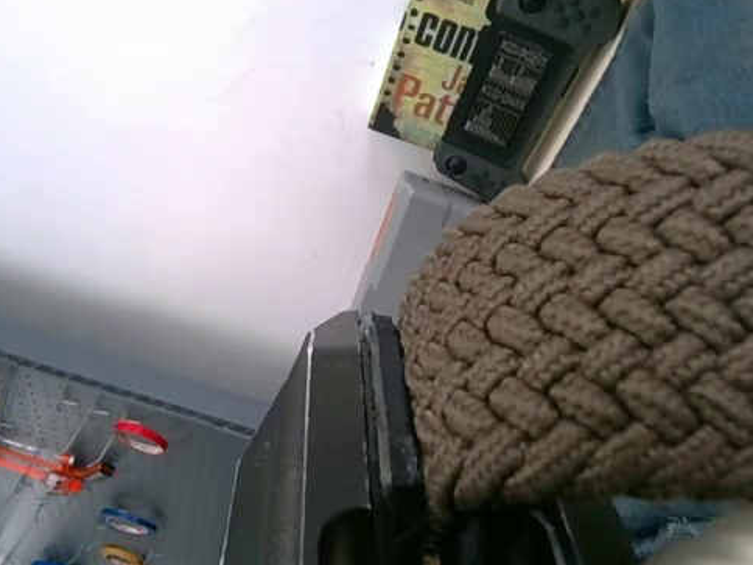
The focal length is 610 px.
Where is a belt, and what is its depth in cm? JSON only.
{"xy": [647, 335], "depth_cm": 5.8}
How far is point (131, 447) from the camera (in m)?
1.10
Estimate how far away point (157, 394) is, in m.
1.00
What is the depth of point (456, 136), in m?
0.63
